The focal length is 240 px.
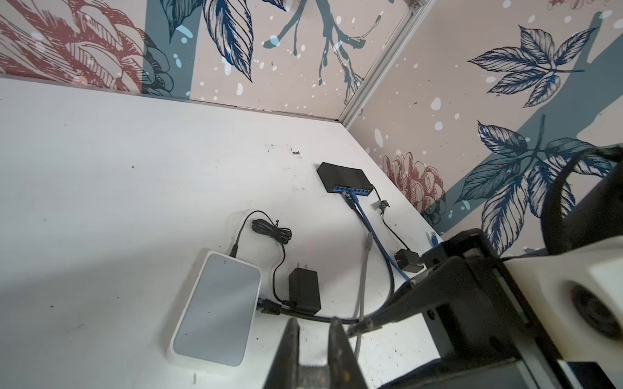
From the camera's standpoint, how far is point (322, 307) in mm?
335

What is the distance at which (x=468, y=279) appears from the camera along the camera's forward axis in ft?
0.46

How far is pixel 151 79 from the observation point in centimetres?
44.9

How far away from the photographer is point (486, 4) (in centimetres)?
59.8

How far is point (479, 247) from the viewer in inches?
6.25

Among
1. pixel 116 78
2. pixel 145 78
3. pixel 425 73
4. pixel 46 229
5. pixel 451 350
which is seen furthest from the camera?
pixel 425 73

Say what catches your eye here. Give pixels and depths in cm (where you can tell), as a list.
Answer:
- power adapter (305, 291): 30.8 cm
- black switch (343, 178): 55.4 cm
- blue cable (367, 222)

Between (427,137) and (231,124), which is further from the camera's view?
(427,137)

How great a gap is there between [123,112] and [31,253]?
236 millimetres

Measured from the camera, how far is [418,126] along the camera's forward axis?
75.4 cm

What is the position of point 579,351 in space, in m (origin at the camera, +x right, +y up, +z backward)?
(0.119, -0.065, -0.105)

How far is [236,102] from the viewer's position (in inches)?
23.46

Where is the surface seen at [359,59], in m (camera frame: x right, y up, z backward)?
(0.153, 0.400, -0.750)

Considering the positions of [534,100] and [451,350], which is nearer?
[451,350]

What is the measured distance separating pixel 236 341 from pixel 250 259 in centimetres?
10.5

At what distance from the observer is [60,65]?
0.36 meters

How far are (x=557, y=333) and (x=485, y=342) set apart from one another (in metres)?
0.04

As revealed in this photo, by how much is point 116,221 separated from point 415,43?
33.41 inches
